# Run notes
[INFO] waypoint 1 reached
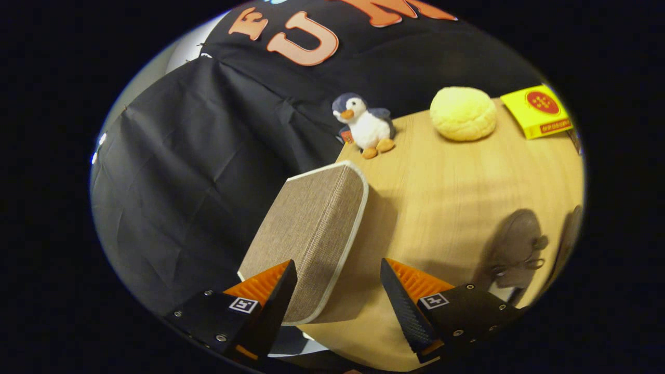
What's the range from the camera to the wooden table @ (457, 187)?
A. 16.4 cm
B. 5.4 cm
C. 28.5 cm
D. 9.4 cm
C.
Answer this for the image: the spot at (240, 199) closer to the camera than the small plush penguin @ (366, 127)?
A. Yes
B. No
B.
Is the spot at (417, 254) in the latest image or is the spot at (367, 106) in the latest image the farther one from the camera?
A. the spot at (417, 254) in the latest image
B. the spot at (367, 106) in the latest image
B.
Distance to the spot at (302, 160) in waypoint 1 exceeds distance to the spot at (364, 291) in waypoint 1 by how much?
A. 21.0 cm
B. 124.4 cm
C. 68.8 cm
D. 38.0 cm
C.
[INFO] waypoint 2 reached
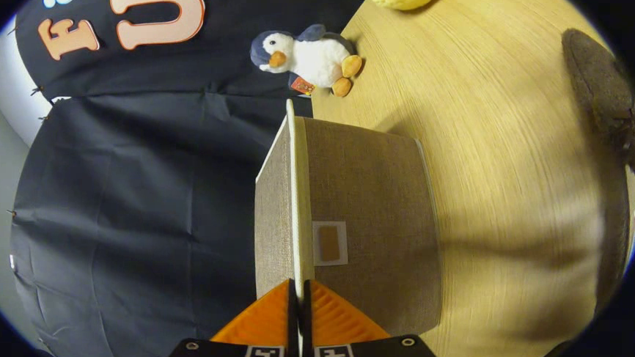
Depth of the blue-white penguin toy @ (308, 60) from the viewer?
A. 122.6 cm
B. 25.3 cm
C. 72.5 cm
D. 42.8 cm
D.
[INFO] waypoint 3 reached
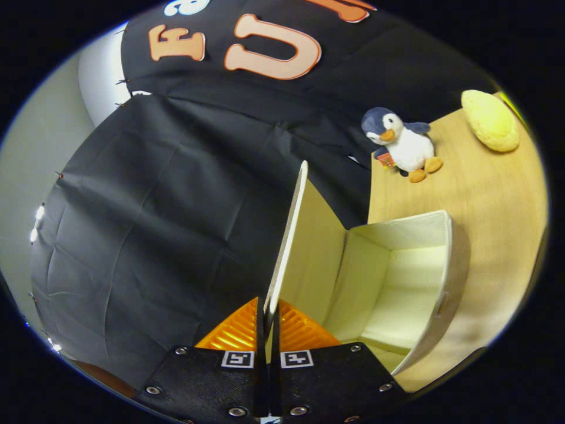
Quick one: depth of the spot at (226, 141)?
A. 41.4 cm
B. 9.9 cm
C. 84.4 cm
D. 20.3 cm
C.
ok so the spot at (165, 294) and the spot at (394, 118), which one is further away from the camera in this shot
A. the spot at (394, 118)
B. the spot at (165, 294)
B.
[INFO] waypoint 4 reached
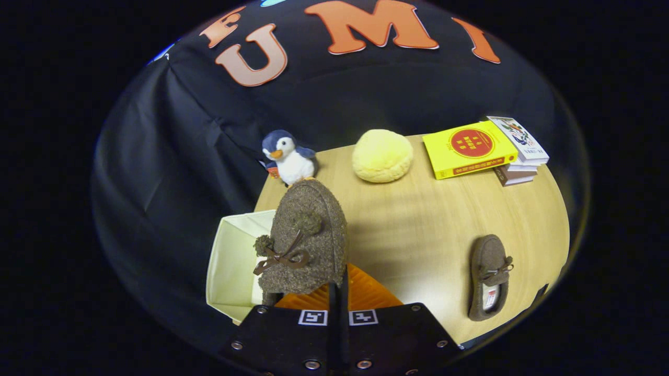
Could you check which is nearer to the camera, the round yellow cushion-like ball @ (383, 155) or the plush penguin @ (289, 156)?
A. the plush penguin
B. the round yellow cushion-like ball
B.
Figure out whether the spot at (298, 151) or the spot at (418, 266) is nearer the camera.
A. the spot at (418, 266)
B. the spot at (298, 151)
A.
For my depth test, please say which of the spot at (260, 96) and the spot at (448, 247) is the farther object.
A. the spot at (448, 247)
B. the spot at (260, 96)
B.
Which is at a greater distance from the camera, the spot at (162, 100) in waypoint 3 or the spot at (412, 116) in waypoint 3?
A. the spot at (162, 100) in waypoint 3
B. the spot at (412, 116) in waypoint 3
A.
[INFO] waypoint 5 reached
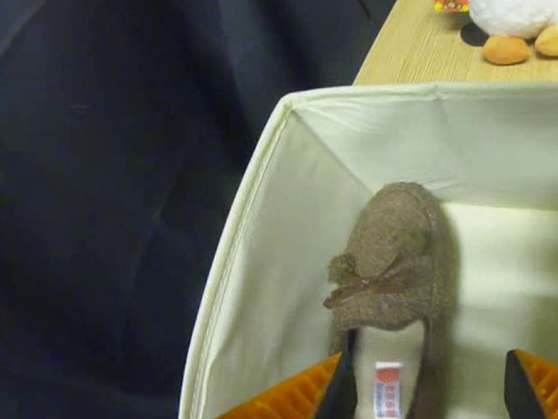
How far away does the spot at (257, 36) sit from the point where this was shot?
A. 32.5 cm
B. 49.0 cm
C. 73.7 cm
C.
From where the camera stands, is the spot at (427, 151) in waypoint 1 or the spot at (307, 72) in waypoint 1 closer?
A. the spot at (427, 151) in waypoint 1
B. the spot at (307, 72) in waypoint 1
A.
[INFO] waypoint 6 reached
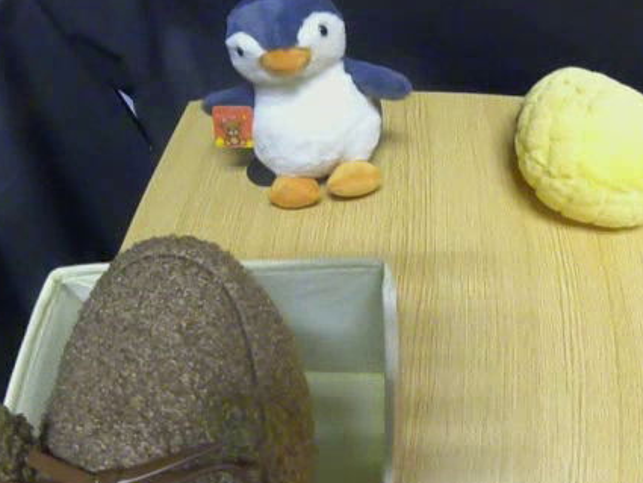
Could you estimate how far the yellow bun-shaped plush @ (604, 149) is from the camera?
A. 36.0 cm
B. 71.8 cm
A.
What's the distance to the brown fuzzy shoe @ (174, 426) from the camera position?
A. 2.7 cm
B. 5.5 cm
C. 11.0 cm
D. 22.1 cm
C.
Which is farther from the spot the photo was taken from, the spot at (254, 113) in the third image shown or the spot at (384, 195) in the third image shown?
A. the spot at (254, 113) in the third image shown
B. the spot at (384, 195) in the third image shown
A.
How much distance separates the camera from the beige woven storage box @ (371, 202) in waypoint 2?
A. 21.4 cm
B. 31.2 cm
A.
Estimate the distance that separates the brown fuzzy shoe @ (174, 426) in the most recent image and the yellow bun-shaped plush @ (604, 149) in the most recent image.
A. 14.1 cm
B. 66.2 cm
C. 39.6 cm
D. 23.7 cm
C.
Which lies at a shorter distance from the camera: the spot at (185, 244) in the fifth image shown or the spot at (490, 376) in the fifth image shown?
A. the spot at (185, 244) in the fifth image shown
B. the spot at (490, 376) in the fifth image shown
B.
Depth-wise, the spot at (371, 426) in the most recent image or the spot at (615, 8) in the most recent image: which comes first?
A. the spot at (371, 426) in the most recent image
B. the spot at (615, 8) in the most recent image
A.
